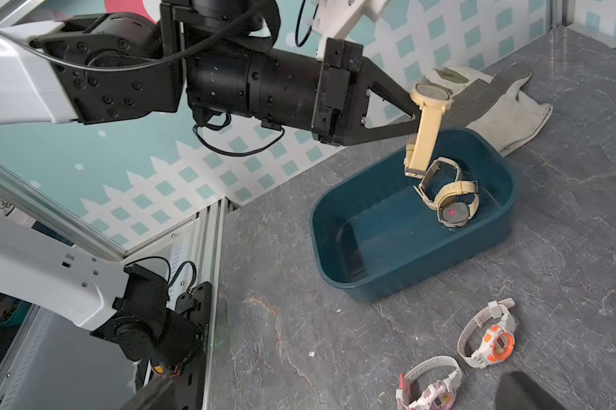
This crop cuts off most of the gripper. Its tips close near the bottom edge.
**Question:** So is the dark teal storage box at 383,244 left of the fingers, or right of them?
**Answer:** From what I can see, right.

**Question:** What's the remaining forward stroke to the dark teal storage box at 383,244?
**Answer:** 13.0 inches or so.

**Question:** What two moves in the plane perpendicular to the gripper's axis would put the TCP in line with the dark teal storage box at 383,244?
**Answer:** It's 2.5 inches to the right and 6.0 inches down.

